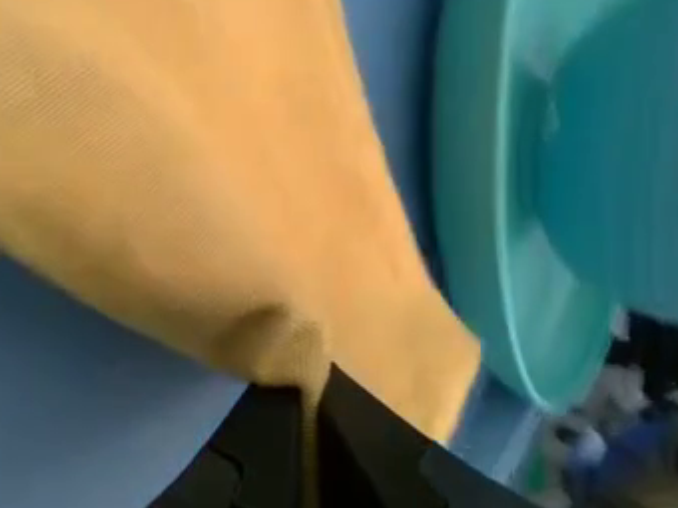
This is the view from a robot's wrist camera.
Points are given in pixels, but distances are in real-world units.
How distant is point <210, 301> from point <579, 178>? 205 millimetres.
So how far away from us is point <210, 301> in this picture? 112 millimetres.
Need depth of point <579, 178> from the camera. 277 millimetres.
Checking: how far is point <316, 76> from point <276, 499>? 115 millimetres.
